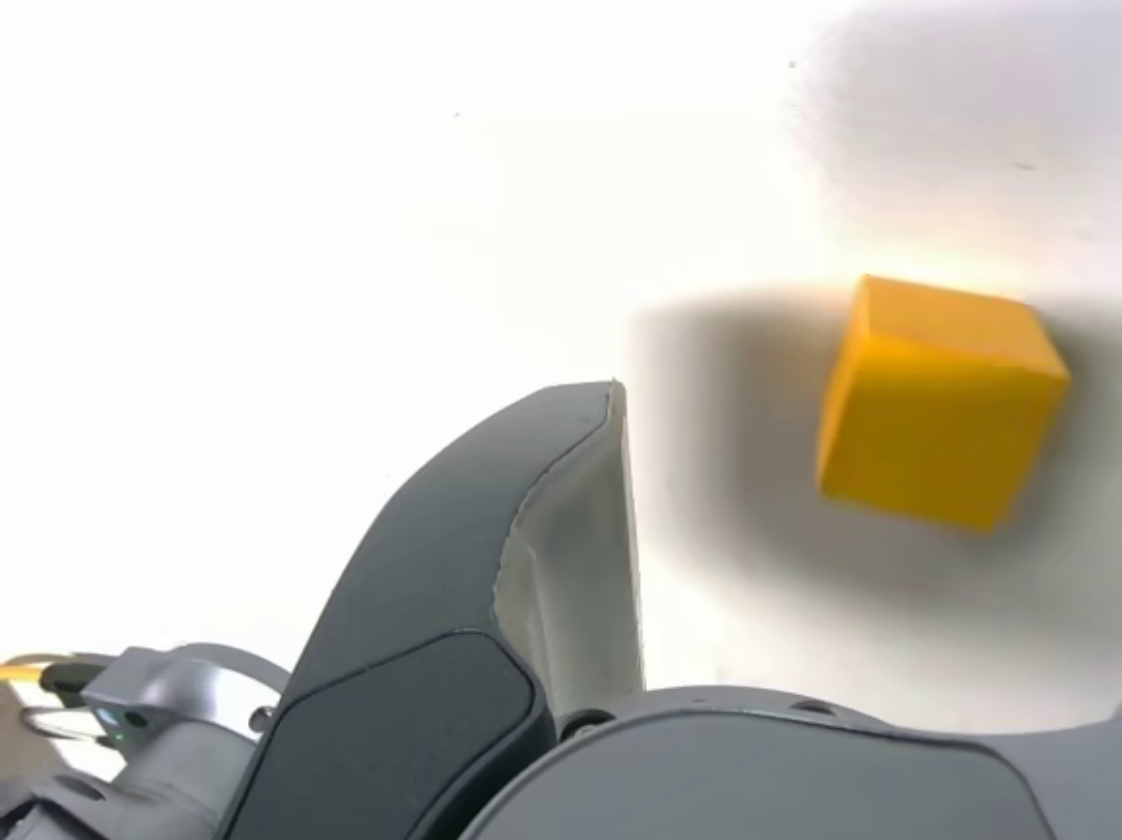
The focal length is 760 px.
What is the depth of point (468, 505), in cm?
9.1
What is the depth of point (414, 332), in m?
0.223
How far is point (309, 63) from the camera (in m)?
0.188
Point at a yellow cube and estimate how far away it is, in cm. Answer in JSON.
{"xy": [952, 381], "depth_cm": 15.0}
